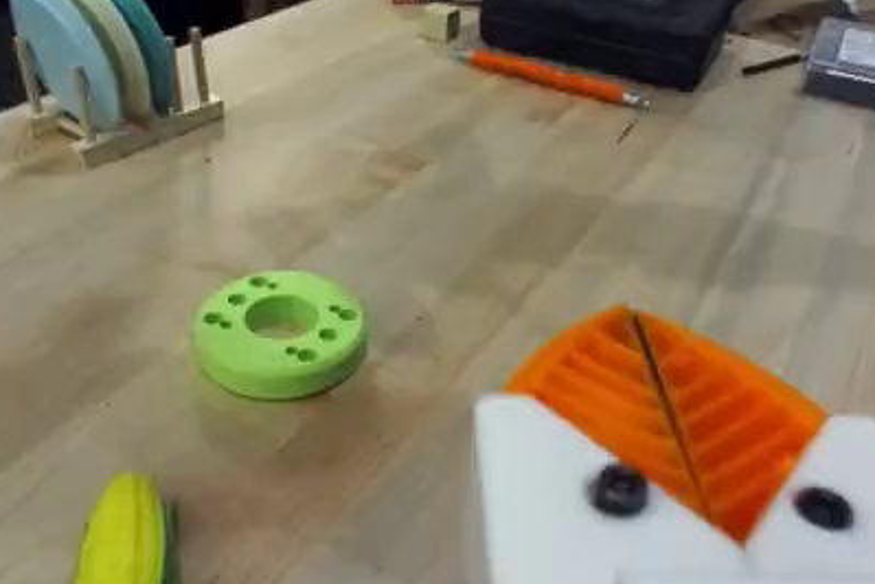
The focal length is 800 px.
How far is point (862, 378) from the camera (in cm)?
44.5
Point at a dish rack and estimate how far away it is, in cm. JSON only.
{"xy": [106, 42], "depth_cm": 54.2}
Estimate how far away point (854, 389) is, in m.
0.436
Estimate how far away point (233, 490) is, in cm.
35.3
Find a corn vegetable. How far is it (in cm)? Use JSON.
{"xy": [123, 565], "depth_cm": 28.6}
